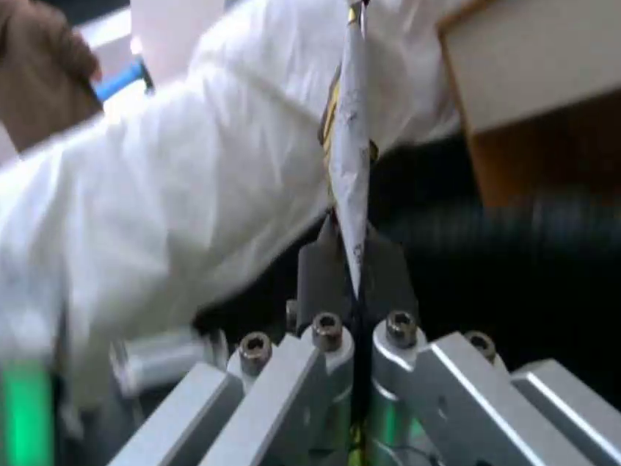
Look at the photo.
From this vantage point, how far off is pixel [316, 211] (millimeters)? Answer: It's about 570 mm away.
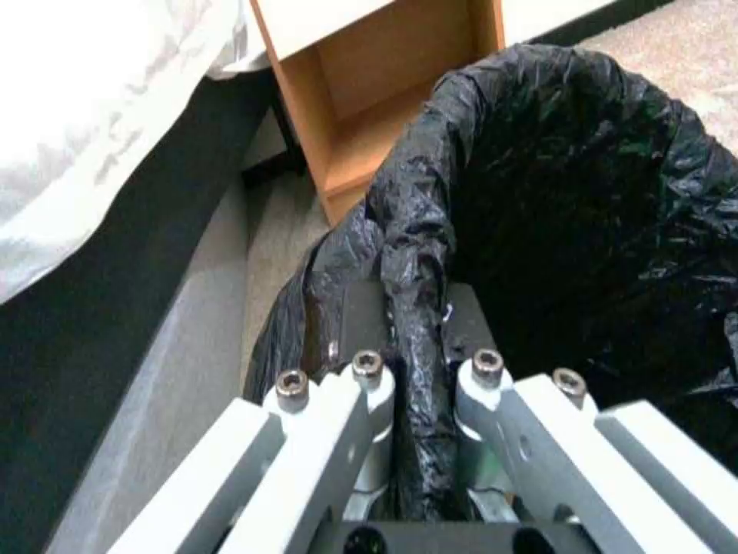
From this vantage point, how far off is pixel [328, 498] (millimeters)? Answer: It's about 70 mm away.
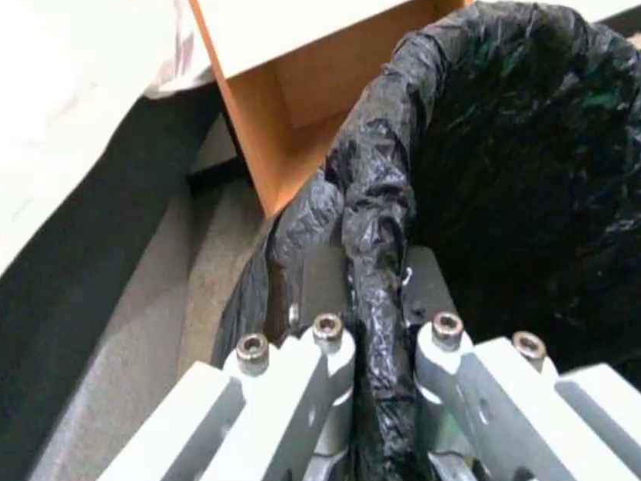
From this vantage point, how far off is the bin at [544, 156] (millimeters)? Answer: It's about 186 mm away.
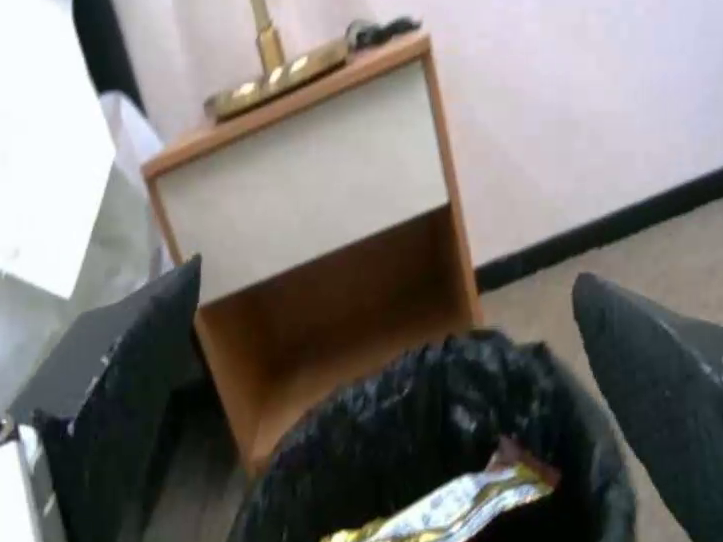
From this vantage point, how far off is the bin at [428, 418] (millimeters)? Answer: It's about 446 mm away.
